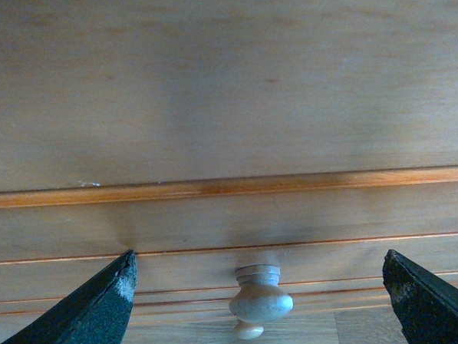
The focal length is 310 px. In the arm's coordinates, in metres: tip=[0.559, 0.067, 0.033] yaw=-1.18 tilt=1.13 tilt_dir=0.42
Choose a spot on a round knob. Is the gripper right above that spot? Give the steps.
Round knob: pixel (261, 302)
Going straight down, the gripper lands at: (252, 255)
Error right in the picture ≈ 0.003 m
Error up in the picture ≈ -0.009 m
Picture right, in the arm's axes = (cos(yaw), sin(yaw)) = (cos(-1.18), sin(-1.18)) = (0.381, -0.925)
Picture up, in the arm's axes = (-sin(yaw), cos(yaw)) = (0.925, 0.381)
Move = error right · picture right + error up · picture up = 0.003 · (0.381, -0.925) + (-0.009) · (0.925, 0.381) = (-0.007, -0.006) m
Target = tip + move = (0.559, 0.067) + (-0.007, -0.006) = (0.552, 0.061) m
Distance to move = √((-0.007)² + (-0.006)²) = 0.009 m
Lined up (within 0.02 m)? 0.009 < 0.02, so yes
